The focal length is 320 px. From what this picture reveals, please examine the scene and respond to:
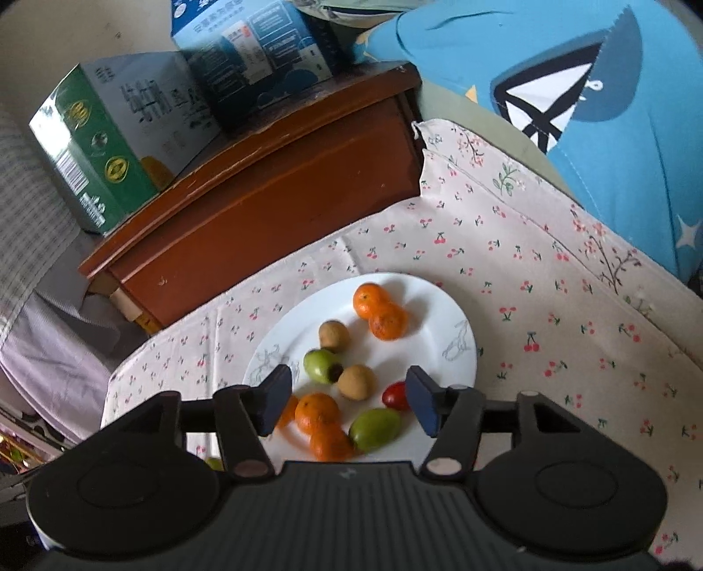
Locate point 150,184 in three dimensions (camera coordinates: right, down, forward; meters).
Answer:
(-0.221, -0.125, 0.306)

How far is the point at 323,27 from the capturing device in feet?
1.310

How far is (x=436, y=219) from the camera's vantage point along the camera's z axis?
35.9 cm

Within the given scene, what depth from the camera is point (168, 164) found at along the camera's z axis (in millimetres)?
342

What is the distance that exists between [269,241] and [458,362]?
11.07 inches

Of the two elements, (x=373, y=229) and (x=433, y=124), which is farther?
(x=373, y=229)

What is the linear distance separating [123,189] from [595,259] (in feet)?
1.484

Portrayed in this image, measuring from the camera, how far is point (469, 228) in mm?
323

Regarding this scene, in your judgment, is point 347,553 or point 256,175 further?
point 256,175

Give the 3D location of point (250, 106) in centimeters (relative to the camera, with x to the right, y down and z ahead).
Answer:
(-17.4, -33.7, 49.8)

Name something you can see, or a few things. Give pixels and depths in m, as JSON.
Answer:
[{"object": "blue cushion", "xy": [592, 110], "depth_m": 0.112}, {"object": "green fruit", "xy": [375, 428], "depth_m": 0.197}, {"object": "blue box", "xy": [259, 57], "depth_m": 0.425}, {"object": "white plate", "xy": [444, 316], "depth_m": 0.254}, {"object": "brown wooden cabinet", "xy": [263, 206], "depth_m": 0.372}, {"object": "green box", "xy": [101, 149], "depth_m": 0.262}]

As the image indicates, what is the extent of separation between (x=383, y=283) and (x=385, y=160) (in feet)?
0.540

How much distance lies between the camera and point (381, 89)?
300mm

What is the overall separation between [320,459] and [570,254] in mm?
226

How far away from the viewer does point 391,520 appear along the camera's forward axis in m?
0.043

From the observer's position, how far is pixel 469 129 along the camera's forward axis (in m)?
0.254

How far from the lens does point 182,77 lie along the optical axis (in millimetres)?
422

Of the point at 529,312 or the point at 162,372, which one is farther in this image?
the point at 162,372
